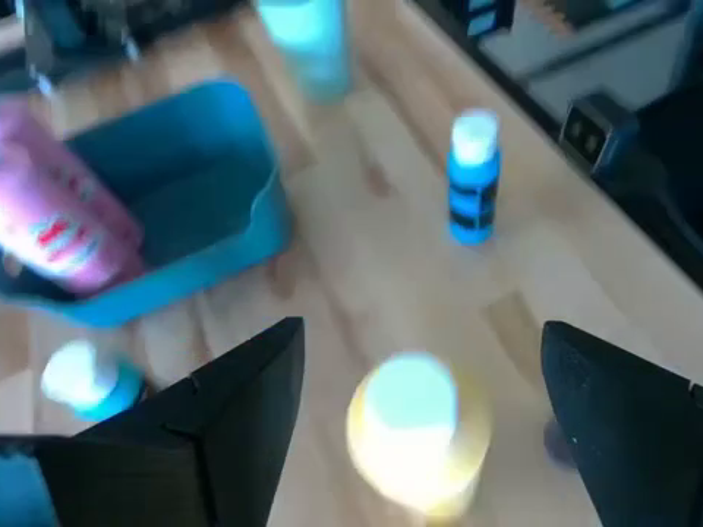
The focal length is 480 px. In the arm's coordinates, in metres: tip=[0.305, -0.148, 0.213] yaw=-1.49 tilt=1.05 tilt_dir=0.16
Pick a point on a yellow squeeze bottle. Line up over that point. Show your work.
Yellow squeeze bottle: at (415, 429)
Spot straight below the gripper: (434, 408)
Error right in the image ~ -0.005 m
Error up in the image ~ -0.006 m
Image right, in the arm's axes = (cos(yaw), sin(yaw)) = (cos(-1.49), sin(-1.49)) = (0.081, -0.997)
Image up, in the arm's axes = (-sin(yaw), cos(yaw)) = (0.997, 0.081)
Move = error right * image right + error up * image up = -0.005 * (0.081, -0.997) + (-0.006) * (0.997, 0.081) = (-0.006, 0.004) m
New position = tip + move = (0.305, -0.148) + (-0.006, 0.004) = (0.299, -0.144) m
Distance to move = sqrt((-0.006)**2 + 0.004**2) = 0.007 m
Already lined up (within 0.02 m)? 0.007 < 0.02, so yes
